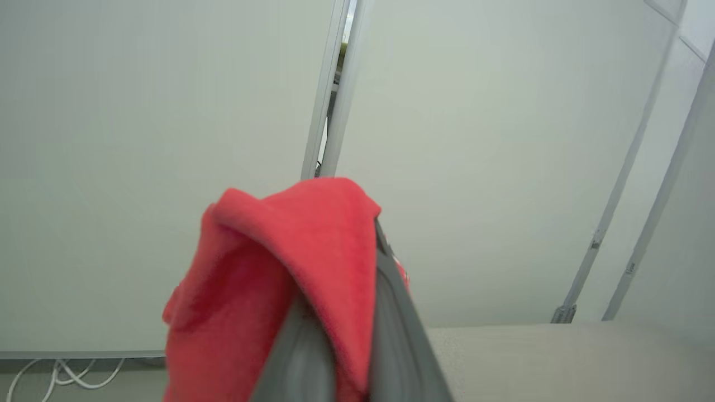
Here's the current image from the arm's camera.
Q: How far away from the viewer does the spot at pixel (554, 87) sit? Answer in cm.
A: I'd estimate 74.9 cm.
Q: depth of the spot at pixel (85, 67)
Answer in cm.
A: Depth: 43.4 cm.
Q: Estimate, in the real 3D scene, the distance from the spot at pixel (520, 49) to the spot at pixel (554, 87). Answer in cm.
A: That's roughly 17.0 cm.
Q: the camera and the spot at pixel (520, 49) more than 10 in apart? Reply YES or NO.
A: YES
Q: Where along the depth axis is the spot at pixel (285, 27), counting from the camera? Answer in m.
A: The camera is 0.512 m from the spot at pixel (285, 27).
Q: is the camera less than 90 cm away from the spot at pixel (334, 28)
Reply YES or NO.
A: YES
